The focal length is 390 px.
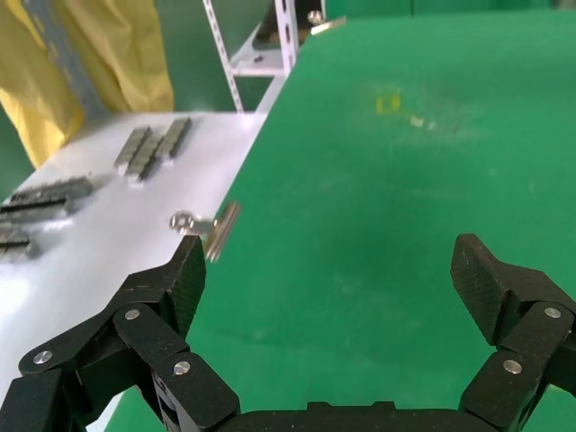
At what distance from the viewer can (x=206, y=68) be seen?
229.1 centimetres

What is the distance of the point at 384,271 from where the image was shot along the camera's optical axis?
33.0cm

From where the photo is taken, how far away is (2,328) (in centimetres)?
48.1

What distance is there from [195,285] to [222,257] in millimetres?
226

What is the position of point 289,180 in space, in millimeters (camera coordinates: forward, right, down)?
(430, 2, -39)

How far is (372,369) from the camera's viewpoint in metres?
0.274

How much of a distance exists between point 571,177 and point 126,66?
28.98 inches

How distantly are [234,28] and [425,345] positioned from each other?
2.599m

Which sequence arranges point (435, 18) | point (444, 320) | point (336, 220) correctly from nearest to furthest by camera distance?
1. point (444, 320)
2. point (336, 220)
3. point (435, 18)

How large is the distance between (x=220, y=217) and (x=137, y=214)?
24.5 cm

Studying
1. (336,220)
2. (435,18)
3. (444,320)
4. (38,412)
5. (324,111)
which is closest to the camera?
(38,412)

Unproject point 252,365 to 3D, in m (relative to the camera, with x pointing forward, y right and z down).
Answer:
(0.289, -0.026, 0.111)

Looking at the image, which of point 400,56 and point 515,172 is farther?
point 400,56

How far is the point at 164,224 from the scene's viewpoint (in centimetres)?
56.8

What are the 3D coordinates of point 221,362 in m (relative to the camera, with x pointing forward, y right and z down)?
(0.294, -0.050, 0.110)

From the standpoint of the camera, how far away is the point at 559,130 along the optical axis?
0.426m

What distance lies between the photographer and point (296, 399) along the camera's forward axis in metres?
0.268

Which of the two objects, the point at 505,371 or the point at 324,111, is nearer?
the point at 505,371

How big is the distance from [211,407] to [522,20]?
2.455 ft

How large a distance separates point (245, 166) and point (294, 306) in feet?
0.650

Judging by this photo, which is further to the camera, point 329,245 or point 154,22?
point 154,22

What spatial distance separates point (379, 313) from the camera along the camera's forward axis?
303mm

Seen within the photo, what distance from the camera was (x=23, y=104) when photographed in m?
0.708
